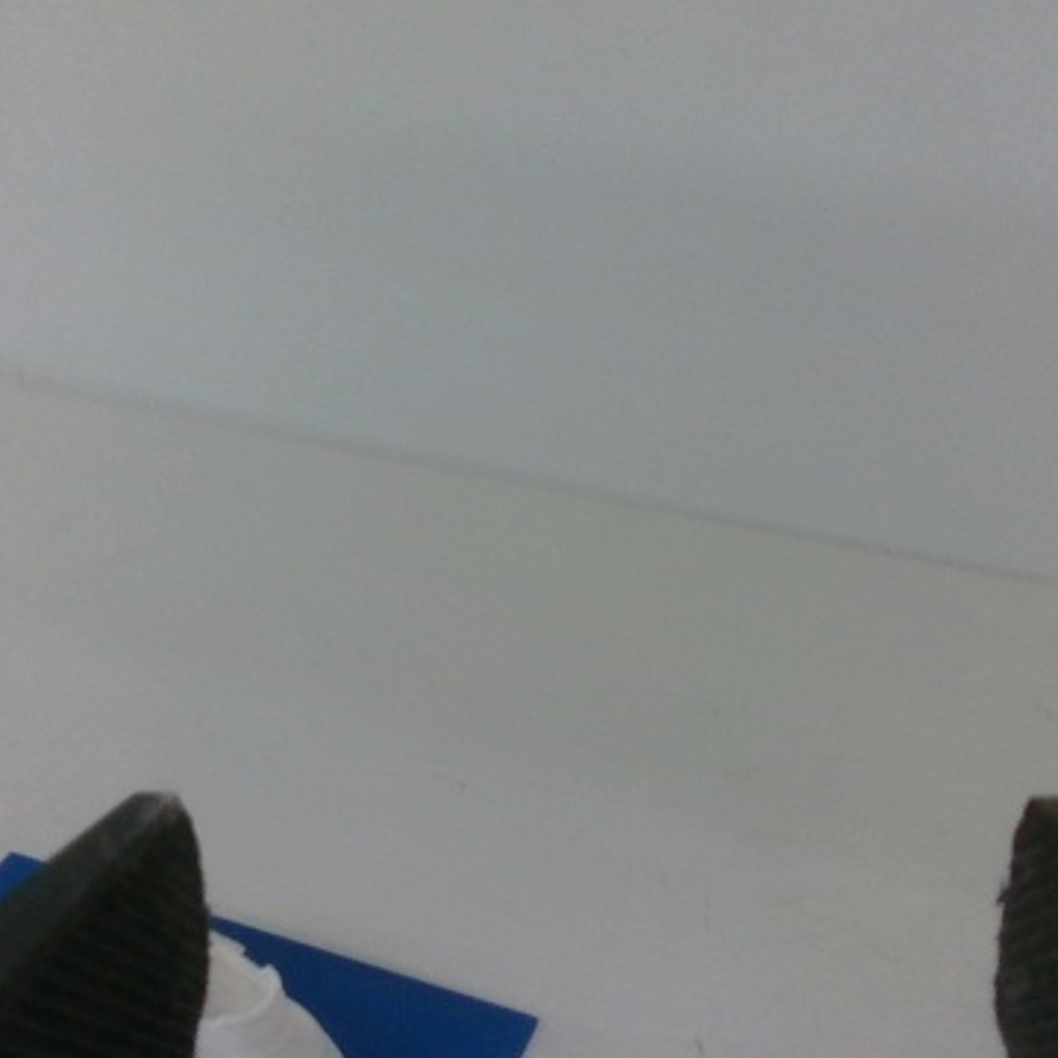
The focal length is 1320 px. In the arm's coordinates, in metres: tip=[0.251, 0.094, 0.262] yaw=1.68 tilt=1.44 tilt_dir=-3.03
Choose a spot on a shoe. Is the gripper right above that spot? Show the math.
Shoe: pixel (251, 1018)
Going straight down, the gripper lands: below the picture
Offset right in the picture ≈ -0.091 m
Offset up in the picture ≈ 0.174 m
Picture right, in the arm's axes = (cos(yaw), sin(yaw)) = (cos(1.68), sin(1.68)) = (-0.109, 0.994)
Picture up, in the arm's axes = (-sin(yaw), cos(yaw)) = (-0.994, -0.109)
Move = offset right × picture right + offset up × picture up = -0.091 × (-0.109, 0.994) + 0.174 × (-0.994, -0.109) = (-0.163, -0.109) m
Goal = tip + move = (0.251, 0.094) + (-0.163, -0.109) = (0.088, -0.015) m
Length of the move = √((-0.163)² + (-0.109)²) = 0.196 m
Lined up (within 0.02 m)? 0.196 ≥ 0.02, so no
